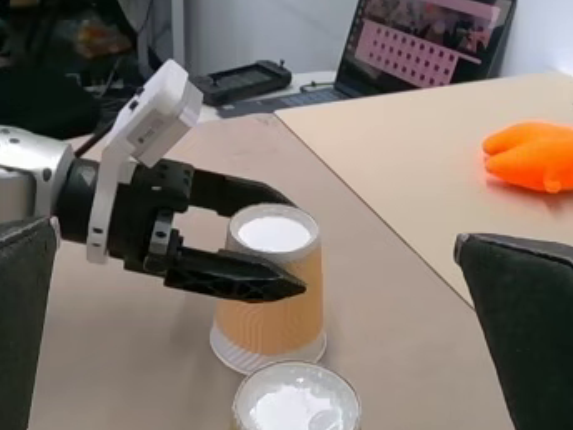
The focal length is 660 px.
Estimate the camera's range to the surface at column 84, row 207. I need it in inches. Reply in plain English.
Looking through the camera, the surface at column 84, row 207 is about 13.6 inches away.
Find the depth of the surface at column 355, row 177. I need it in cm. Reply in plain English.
In this image, the depth of the surface at column 355, row 177 is roughly 63.2 centimetres.
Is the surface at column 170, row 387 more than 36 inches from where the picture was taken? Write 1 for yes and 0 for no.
0
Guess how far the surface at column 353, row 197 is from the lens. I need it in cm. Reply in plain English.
The estimated depth of the surface at column 353, row 197 from the camera is 60.0 centimetres.
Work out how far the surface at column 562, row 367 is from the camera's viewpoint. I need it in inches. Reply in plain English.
The surface at column 562, row 367 sits 3.2 inches from the camera.
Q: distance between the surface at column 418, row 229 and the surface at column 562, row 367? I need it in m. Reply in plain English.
Straight-line distance, the surface at column 418, row 229 to the surface at column 562, row 367: 0.481 metres.
